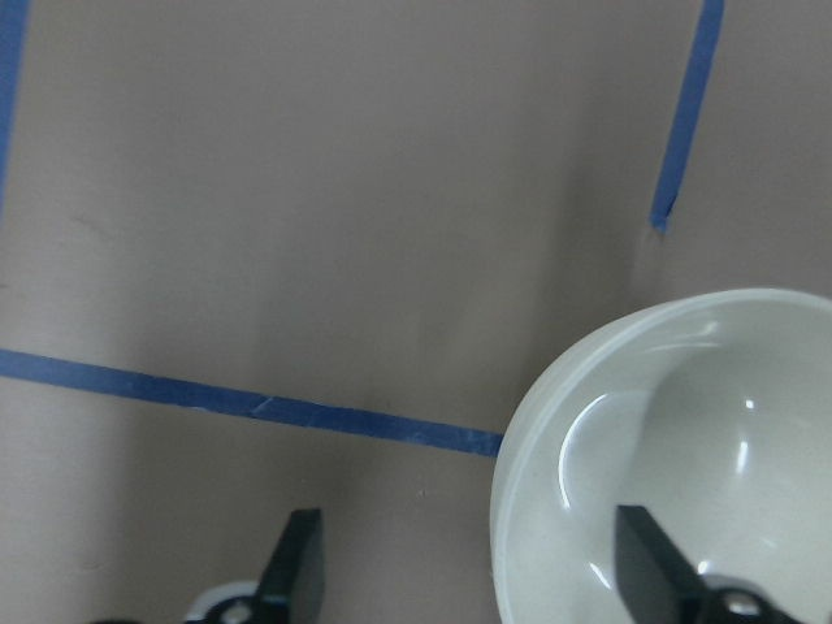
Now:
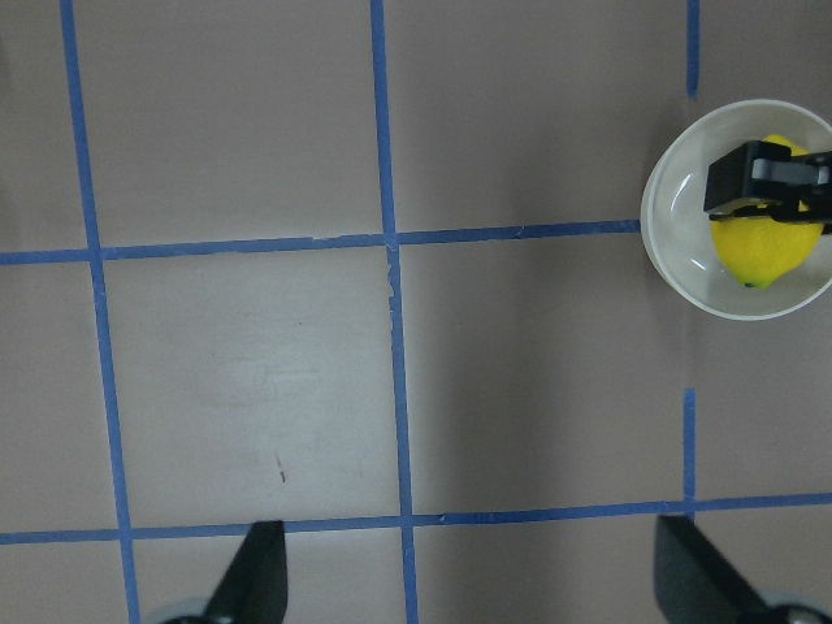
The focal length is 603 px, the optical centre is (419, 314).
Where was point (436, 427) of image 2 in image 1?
out of view
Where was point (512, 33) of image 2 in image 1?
out of view
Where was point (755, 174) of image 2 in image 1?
moved
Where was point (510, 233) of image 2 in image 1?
[236, 404]
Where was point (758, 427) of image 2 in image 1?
out of view
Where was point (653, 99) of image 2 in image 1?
[585, 210]
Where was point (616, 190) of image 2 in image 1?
[474, 368]
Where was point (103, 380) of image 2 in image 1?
out of view
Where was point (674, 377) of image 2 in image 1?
out of view
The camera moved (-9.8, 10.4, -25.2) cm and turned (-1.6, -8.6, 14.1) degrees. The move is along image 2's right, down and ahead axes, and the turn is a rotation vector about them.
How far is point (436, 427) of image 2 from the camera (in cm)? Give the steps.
Match in image 1: out of view, so can't triangulate
Depth by eye ~ 50.4 cm
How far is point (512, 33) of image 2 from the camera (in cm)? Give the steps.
Match in image 1: out of view, so can't triangulate
Depth by eye ~ 46.6 cm
